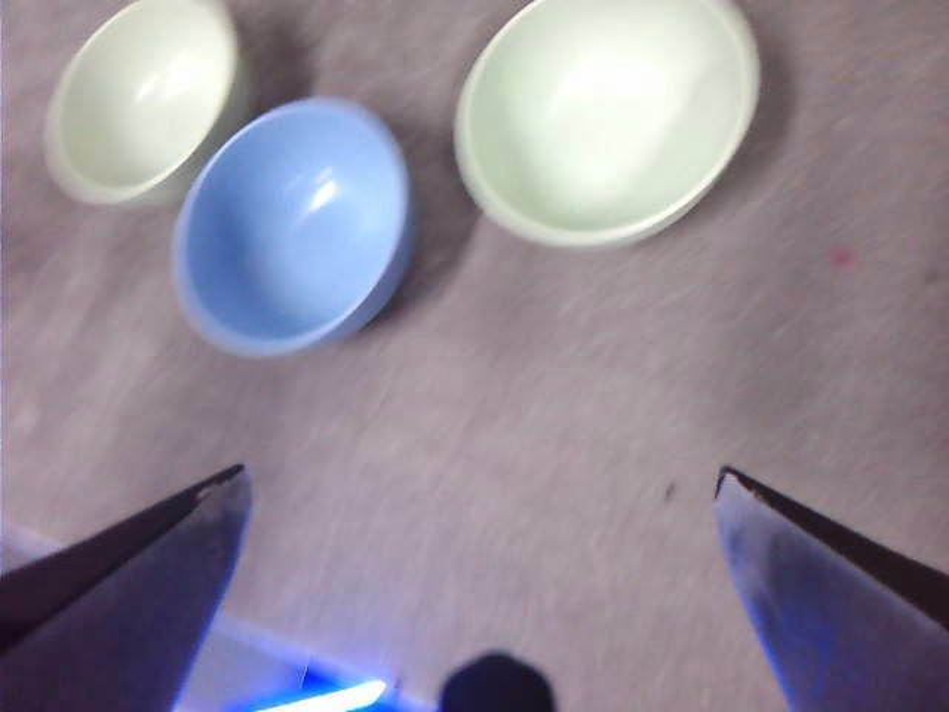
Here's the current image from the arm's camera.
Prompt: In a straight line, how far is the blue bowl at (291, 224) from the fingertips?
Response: ~32.0 centimeters

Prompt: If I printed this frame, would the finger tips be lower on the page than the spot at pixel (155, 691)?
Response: no

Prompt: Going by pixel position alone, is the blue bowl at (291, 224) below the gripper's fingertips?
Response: no

